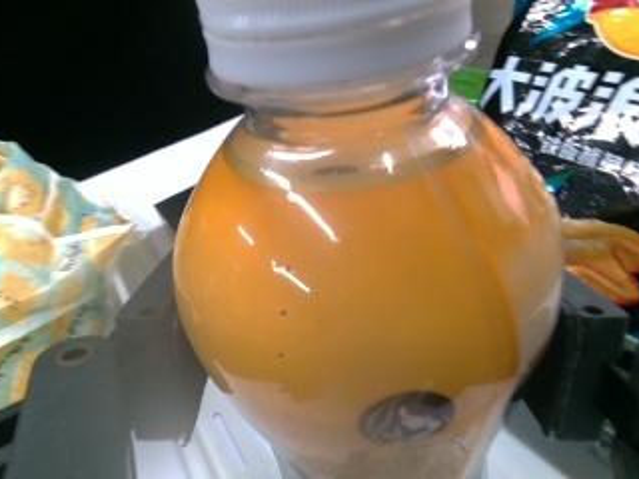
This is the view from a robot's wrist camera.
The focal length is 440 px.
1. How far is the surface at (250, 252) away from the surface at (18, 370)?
22.0 centimeters
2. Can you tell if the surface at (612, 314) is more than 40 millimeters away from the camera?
yes
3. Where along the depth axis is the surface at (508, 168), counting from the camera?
6.6 centimeters
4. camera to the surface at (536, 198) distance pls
6.8 centimeters
